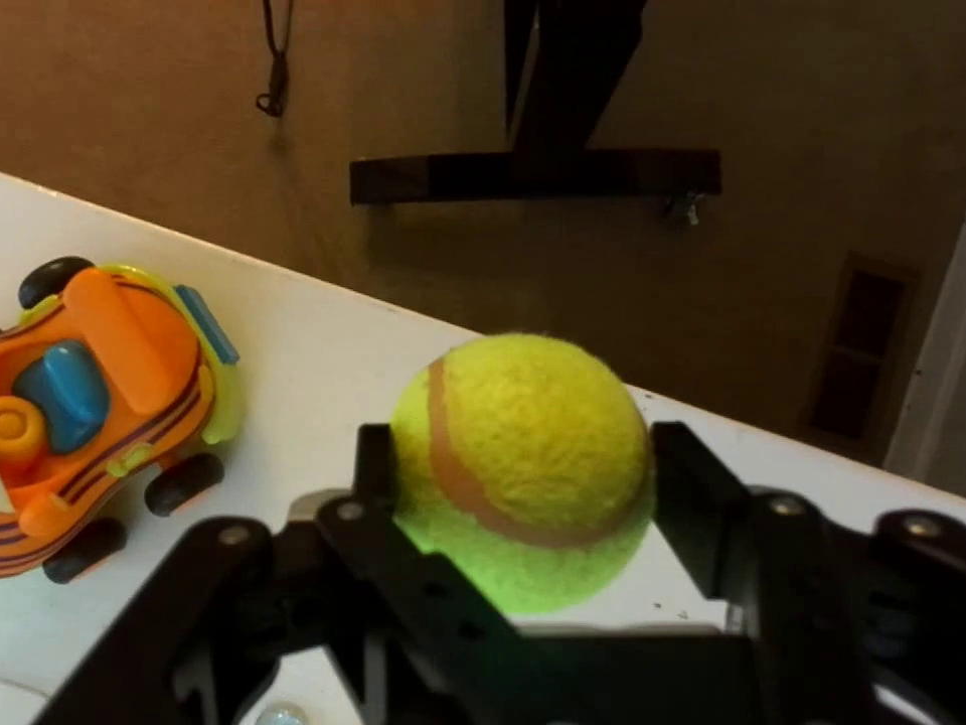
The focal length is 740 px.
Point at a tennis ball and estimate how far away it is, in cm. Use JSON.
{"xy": [526, 453], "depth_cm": 14.5}
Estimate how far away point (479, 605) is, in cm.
9.3
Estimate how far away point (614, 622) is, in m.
0.26
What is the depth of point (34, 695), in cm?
27.9
